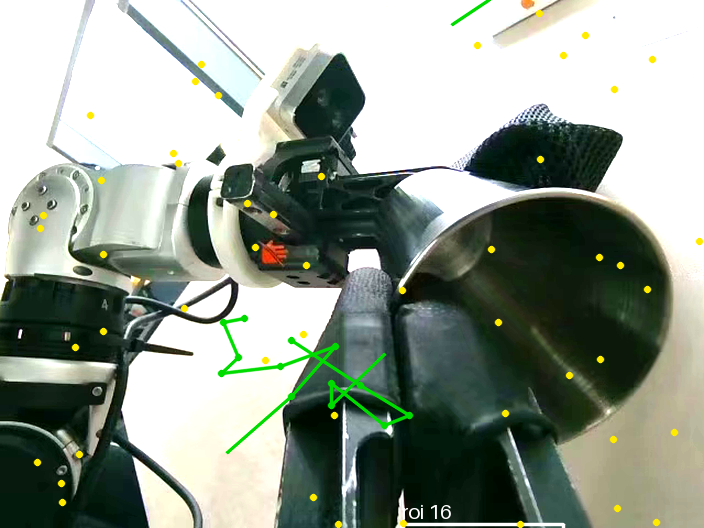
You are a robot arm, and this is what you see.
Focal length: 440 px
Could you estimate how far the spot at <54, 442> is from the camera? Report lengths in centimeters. 20.0
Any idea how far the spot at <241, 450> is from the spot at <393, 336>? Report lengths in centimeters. 24.7
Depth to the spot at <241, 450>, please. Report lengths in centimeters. 27.9
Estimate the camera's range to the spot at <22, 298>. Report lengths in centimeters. 21.0
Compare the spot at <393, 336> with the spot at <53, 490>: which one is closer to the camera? spot at <393, 336>
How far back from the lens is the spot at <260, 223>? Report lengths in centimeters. 17.9
